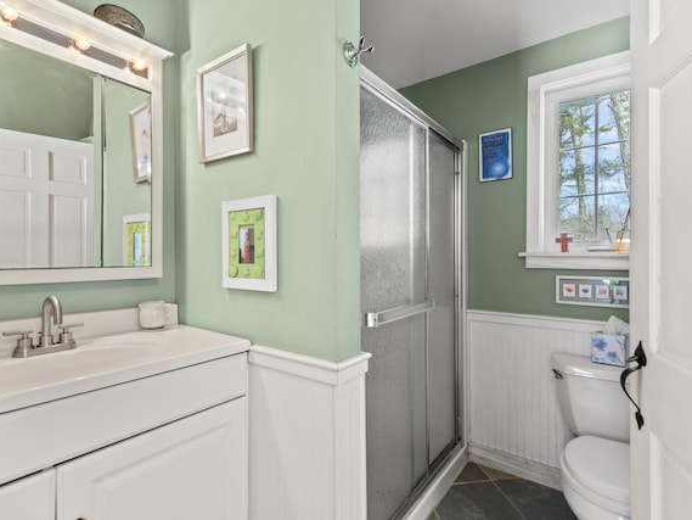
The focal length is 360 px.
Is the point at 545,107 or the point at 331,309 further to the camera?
the point at 545,107

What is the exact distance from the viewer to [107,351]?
1191mm

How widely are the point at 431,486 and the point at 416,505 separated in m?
0.18

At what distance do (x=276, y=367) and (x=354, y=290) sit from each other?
367 millimetres

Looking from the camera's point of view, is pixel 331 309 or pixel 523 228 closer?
pixel 331 309

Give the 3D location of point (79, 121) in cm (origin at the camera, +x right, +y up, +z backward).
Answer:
(-98, 51, -133)

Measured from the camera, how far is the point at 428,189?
1904 mm

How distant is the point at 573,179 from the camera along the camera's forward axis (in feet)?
6.77

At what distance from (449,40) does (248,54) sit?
4.34ft

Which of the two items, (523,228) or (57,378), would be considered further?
(523,228)

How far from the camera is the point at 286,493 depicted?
1174 mm

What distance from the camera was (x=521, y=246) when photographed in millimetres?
2123

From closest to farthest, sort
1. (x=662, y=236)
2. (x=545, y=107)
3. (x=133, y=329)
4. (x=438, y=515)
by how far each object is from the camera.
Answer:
(x=662, y=236), (x=133, y=329), (x=438, y=515), (x=545, y=107)

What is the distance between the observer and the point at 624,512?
1267mm

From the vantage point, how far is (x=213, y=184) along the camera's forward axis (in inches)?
56.2

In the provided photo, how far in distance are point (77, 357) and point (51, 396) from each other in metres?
0.32

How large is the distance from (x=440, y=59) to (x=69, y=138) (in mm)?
2001

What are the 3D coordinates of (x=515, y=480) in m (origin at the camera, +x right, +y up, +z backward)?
(0.97, -1.27, -2.07)

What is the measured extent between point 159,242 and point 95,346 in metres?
0.48

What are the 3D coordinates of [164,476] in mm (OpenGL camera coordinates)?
(-524, -626, -1042)

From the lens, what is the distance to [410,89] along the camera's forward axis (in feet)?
8.48

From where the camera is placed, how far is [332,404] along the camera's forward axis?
107 cm

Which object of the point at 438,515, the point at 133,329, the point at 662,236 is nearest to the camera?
the point at 662,236
